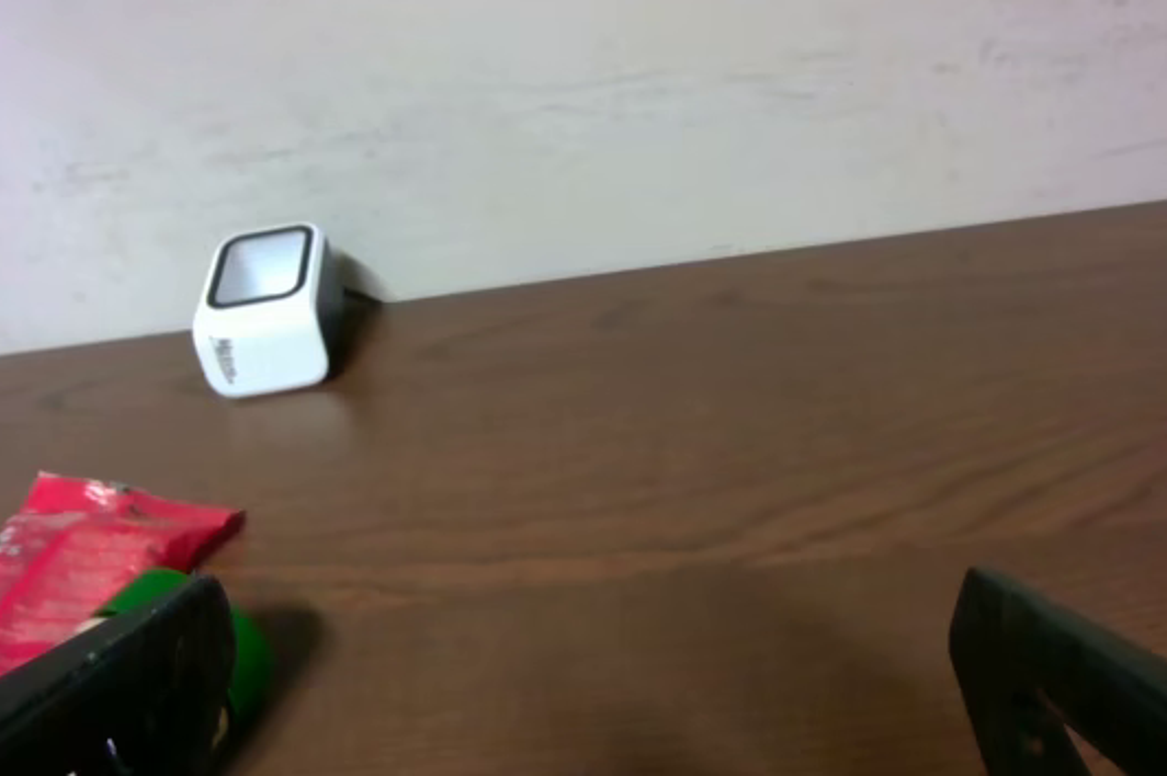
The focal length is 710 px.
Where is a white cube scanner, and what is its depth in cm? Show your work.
Pixel: (266, 327)
Edges: (193, 323), (340, 299)
Size in the image = sqrt((340 - 193)^2 + (323 - 299)^2) = 149 px
Physical size: about 10.2 cm
Depth = focal length * physical size / size in the image = 710 * 10.2 / 149 = 48.6 cm
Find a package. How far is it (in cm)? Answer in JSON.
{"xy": [95, 531], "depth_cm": 34.0}
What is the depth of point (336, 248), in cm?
59.7
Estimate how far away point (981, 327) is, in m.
0.452
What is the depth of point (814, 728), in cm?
24.6
